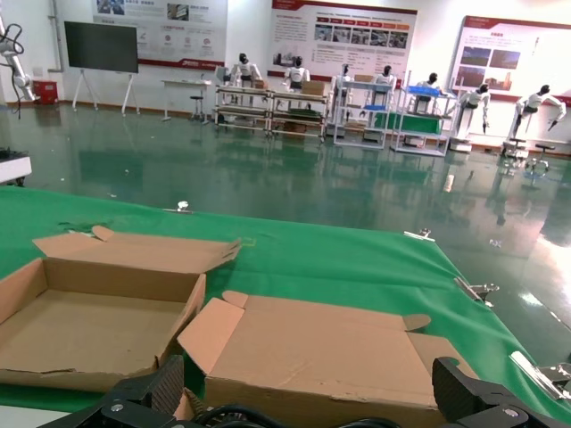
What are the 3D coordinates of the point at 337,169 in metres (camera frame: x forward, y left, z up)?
(4.377, -0.628, 0.581)

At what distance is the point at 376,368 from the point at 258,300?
212 millimetres

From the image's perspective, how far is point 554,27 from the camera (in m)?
5.383

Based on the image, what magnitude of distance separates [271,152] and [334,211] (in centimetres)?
203.8

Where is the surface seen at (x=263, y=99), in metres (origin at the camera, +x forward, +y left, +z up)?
(5.638, 0.383, 1.888)

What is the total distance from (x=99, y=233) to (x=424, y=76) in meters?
6.270

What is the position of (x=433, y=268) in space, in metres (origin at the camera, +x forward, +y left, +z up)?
(0.688, -0.288, -0.104)

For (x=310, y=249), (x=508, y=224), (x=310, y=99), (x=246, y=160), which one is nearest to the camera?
(x=310, y=249)

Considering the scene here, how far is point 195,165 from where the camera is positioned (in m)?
3.992

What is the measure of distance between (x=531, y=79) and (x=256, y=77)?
4.501 meters

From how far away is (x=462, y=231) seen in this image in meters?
2.993

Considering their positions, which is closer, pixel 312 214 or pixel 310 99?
pixel 312 214

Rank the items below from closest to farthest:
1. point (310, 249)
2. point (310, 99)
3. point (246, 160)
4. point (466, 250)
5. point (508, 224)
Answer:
point (310, 249) < point (466, 250) < point (508, 224) < point (246, 160) < point (310, 99)

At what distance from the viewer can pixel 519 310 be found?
1.970m

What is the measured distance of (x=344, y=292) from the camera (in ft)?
1.914

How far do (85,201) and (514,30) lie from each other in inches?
269.33

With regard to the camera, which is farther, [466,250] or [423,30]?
[423,30]

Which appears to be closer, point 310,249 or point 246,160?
point 310,249

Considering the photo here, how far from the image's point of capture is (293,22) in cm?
573.6

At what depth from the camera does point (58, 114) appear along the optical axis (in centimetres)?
564.8

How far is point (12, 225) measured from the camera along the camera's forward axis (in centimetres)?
69.4

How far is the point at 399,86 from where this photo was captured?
5618mm

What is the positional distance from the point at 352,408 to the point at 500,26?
6941 mm
